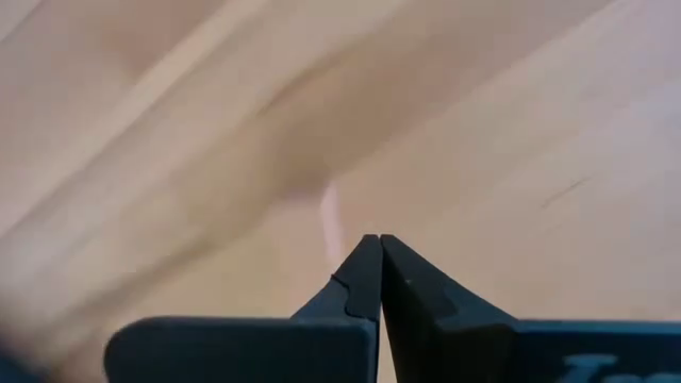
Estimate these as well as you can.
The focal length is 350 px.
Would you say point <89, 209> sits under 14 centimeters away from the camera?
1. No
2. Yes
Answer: 1
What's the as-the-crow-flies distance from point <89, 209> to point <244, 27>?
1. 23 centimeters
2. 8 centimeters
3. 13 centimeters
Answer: 3
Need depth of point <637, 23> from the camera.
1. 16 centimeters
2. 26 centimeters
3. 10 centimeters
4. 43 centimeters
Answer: 1
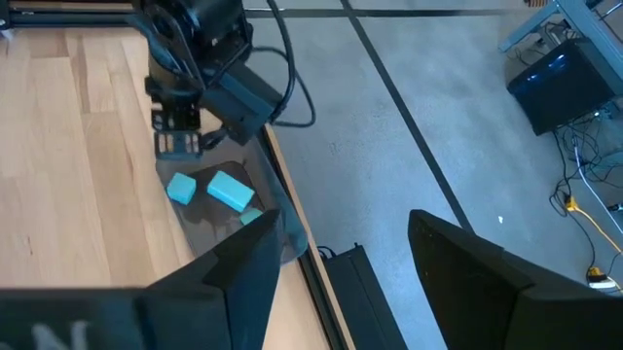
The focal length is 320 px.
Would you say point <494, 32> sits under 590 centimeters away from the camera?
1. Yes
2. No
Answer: 1
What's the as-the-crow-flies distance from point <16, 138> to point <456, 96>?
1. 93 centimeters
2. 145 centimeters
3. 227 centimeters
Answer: 3
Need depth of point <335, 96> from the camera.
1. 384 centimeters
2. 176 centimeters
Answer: 2
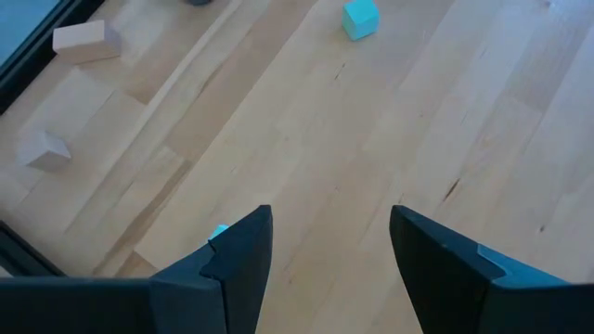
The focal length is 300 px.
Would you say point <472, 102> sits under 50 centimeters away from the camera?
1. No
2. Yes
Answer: 2
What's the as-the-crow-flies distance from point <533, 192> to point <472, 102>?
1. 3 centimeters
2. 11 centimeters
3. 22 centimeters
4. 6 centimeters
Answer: 2
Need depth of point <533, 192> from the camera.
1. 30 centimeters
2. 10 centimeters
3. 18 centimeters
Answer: 1
